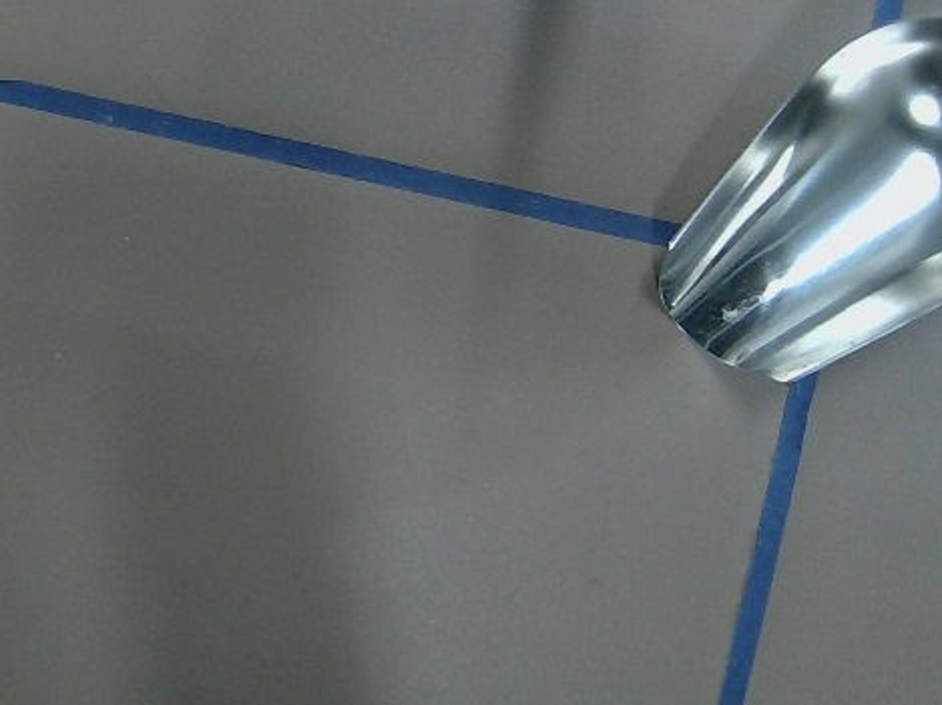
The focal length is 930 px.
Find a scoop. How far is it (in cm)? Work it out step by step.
Location: (862, 211)
Endpoints: (796, 93), (919, 317)
Size in the image = sqrt((919 - 796)^2 + (317 - 93)^2) = 256 px
True size ≈ 9.3 cm
Distance = focal length * true size / size in the image = 930 * 9.3 / 256 = 33.8 cm
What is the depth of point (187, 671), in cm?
36.6
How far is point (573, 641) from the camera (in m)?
0.365
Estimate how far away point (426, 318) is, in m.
0.364
